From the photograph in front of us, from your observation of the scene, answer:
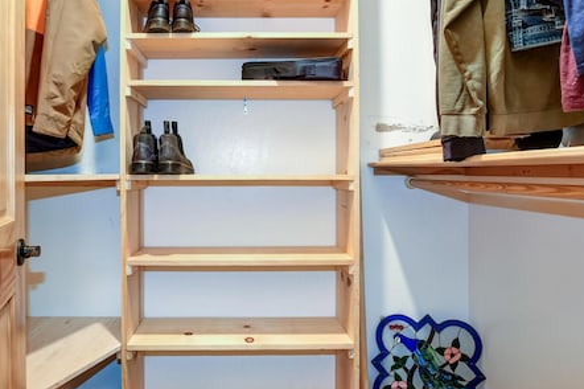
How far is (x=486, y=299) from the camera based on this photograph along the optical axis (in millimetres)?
1806

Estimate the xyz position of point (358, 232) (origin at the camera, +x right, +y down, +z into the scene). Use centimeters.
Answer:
(22, 13, 152)

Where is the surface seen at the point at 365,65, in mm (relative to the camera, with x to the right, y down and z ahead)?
(303, -549, 1828)

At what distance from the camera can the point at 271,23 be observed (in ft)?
5.71

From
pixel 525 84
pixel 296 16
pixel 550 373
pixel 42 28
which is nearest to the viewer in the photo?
pixel 525 84

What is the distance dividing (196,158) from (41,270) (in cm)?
79

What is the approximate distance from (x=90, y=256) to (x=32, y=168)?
430mm

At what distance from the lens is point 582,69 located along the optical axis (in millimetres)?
826

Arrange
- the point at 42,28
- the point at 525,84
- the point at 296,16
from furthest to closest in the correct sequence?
the point at 296,16 > the point at 42,28 > the point at 525,84

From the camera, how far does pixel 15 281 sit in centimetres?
81

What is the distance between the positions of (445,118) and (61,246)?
1.51 meters

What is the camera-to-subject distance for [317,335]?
5.25 ft

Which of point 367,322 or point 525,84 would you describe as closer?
point 525,84

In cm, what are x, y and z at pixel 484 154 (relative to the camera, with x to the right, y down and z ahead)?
(45, -10, 106)

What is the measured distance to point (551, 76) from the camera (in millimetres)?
1012

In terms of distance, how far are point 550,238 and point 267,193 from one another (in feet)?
3.21

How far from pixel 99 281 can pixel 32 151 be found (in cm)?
61

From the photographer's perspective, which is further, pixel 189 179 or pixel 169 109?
pixel 169 109

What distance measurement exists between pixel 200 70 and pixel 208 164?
0.39 meters

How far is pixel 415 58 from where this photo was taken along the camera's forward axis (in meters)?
1.85

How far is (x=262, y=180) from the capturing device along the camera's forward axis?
1487 millimetres

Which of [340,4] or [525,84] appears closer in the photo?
[525,84]

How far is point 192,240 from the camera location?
1743mm
